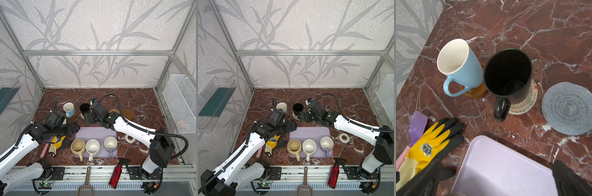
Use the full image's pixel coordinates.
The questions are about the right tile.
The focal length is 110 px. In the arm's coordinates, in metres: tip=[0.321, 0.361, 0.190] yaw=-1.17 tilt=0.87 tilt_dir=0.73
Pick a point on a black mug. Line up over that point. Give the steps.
Black mug: pixel (508, 76)
Spot straight below the gripper: (521, 151)
Gap right in the picture ≈ -0.012 m
Gap up in the picture ≈ 0.158 m
Picture right, in the arm's axes = (cos(yaw), sin(yaw)) = (cos(-1.17), sin(-1.17)) = (0.390, -0.921)
Picture up, in the arm's axes = (-sin(yaw), cos(yaw)) = (0.921, 0.390)
Move = gap right × picture right + gap up × picture up = -0.012 × (0.390, -0.921) + 0.158 × (0.921, 0.390) = (0.141, 0.073) m
Target = tip + move = (0.321, 0.361) + (0.141, 0.073) = (0.462, 0.434) m
Distance to move = √(0.141² + 0.073²) = 0.159 m
Already lined up (within 0.02 m)? 0.159 ≥ 0.02, so no
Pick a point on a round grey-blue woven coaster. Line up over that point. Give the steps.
Round grey-blue woven coaster: pixel (571, 108)
Spot straight below the gripper: (521, 151)
Gap right in the picture ≈ 0.111 m
Gap up in the picture ≈ 0.080 m
Picture right, in the arm's axes = (cos(yaw), sin(yaw)) = (cos(-1.17), sin(-1.17)) = (0.390, -0.921)
Picture up, in the arm's axes = (-sin(yaw), cos(yaw)) = (0.921, 0.390)
Move = gap right × picture right + gap up × picture up = 0.111 × (0.390, -0.921) + 0.080 × (0.921, 0.390) = (0.117, -0.071) m
Target = tip + move = (0.321, 0.361) + (0.117, -0.071) = (0.438, 0.290) m
Distance to move = √(0.117² + (-0.071)²) = 0.137 m
Already lined up (within 0.02 m)? 0.137 ≥ 0.02, so no
